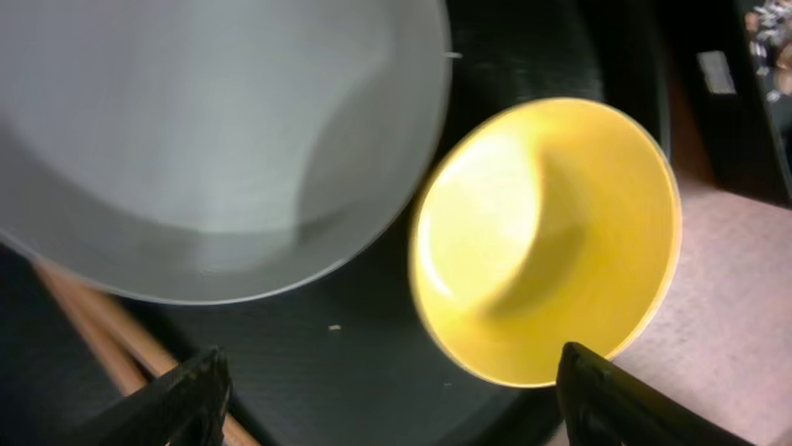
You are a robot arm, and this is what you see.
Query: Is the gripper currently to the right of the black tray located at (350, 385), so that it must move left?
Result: yes
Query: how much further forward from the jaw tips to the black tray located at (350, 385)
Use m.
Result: 0.07 m
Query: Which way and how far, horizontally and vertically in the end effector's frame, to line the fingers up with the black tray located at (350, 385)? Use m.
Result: 0.02 m left, then 0.09 m down
